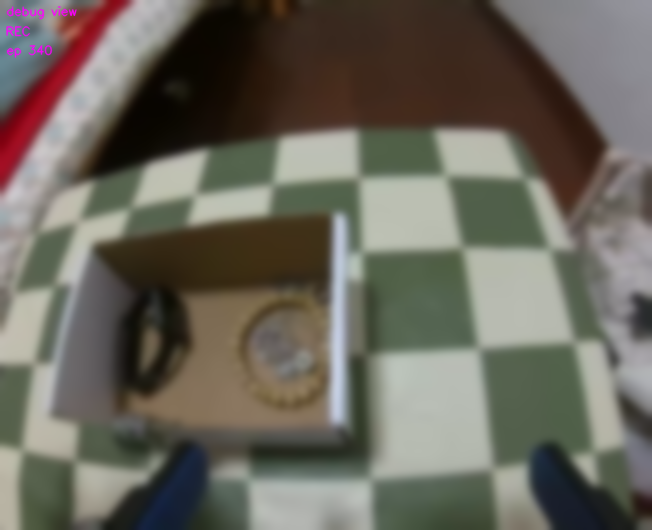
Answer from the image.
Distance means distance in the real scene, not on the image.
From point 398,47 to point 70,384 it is 158.1 cm.
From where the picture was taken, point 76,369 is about 20.8 cm away.
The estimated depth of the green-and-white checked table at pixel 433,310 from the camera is 25.8 cm.
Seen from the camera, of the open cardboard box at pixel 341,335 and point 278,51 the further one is point 278,51.
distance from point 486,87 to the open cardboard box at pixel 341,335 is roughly 131.8 cm
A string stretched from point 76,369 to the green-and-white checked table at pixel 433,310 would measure 24.7 cm.
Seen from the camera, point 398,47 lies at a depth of 137.6 cm.
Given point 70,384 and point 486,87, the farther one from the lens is point 486,87.
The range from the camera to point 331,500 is 19.8 cm.
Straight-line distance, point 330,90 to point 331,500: 124.6 cm.
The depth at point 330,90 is 121.0 cm.
